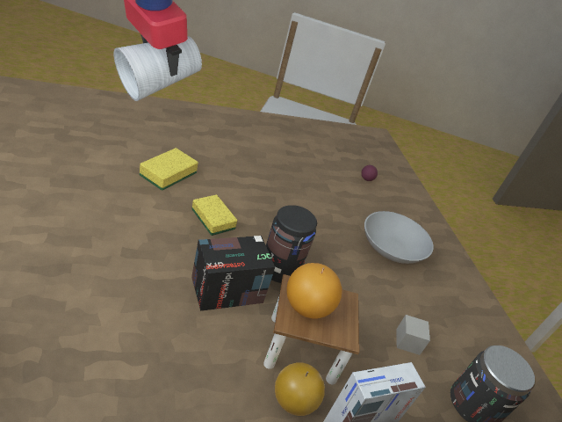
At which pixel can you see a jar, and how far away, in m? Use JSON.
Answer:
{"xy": [291, 239], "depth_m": 0.808}

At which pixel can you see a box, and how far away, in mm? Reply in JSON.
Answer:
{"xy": [232, 272], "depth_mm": 749}

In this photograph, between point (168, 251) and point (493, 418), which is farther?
point (168, 251)

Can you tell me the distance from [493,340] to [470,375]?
20.6 centimetres

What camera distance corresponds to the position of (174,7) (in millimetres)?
608

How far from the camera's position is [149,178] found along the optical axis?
101.5 centimetres

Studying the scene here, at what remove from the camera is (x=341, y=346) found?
26.72 inches

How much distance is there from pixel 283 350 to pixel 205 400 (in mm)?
154

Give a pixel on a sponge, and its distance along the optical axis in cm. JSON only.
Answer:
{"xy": [214, 214], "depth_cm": 94.8}

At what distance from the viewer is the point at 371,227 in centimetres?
105.5

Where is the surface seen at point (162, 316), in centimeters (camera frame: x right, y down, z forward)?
(-19.3, 17.1, 76.4)

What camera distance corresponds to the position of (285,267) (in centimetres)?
84.9

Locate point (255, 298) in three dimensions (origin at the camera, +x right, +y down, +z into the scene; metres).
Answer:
(-0.045, 0.153, 0.817)

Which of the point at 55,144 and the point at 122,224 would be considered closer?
the point at 122,224

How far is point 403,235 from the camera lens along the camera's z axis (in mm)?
1076

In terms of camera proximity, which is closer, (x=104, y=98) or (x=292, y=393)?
(x=292, y=393)

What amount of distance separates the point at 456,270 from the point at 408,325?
28.5cm

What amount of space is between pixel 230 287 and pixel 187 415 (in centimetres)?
20.6

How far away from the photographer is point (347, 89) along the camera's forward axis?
2146mm

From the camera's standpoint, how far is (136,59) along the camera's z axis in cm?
63.5

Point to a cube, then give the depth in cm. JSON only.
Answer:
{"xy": [413, 334], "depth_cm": 80.5}
